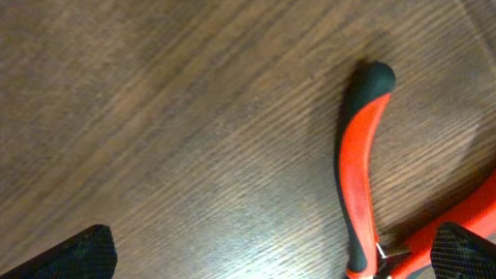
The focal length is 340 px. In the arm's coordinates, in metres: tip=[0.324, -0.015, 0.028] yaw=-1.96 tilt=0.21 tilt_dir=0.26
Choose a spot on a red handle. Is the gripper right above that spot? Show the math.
Red handle: at (489, 209)
Spot straight below the gripper: (286, 180)
Offset right in the picture ≈ 0.072 m
Offset up in the picture ≈ -0.002 m
Picture right, in the arm's axes = (cos(yaw), sin(yaw)) = (cos(-1.96), sin(-1.96)) = (-0.379, -0.925)
Picture up, in the arm's axes = (-sin(yaw), cos(yaw)) = (0.925, -0.379)
Move = offset right * picture right + offset up * picture up = 0.072 * (-0.379, -0.925) + (-0.002) * (0.925, -0.379) = (-0.029, -0.066) m
New position = tip + move = (0.324, -0.015) + (-0.029, -0.066) = (0.295, -0.081) m
Length of the move = sqrt((-0.029)^2 + (-0.066)^2) = 0.072 m
Lined up (within 0.02 m)? 0.072 >= 0.02, so no
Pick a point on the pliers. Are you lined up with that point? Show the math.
Pliers: at (381, 271)
Spot straight below the gripper: (286, 180)
Offset right in the picture ≈ 0.039 m
Offset up in the picture ≈ -0.036 m
Picture right, in the arm's axes = (cos(yaw), sin(yaw)) = (cos(-1.96), sin(-1.96)) = (-0.379, -0.925)
Picture up, in the arm's axes = (-sin(yaw), cos(yaw)) = (0.925, -0.379)
Move = offset right * picture right + offset up * picture up = 0.039 * (-0.379, -0.925) + (-0.036) * (0.925, -0.379) = (-0.048, -0.022) m
New position = tip + move = (0.324, -0.015) + (-0.048, -0.022) = (0.276, -0.037) m
Length of the move = sqrt((-0.048)^2 + (-0.022)^2) = 0.053 m
Lined up (within 0.02 m)? 0.053 >= 0.02, so no
